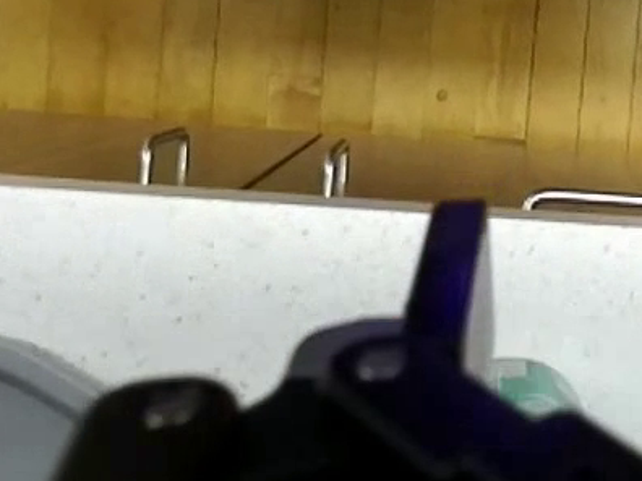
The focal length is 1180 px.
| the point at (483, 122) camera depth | 1.32 m. |
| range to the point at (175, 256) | 0.50 m. |
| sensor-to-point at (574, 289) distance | 0.49 m. |
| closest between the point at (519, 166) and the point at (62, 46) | The point at (519, 166). |
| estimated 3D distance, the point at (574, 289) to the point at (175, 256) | 0.16 m. |
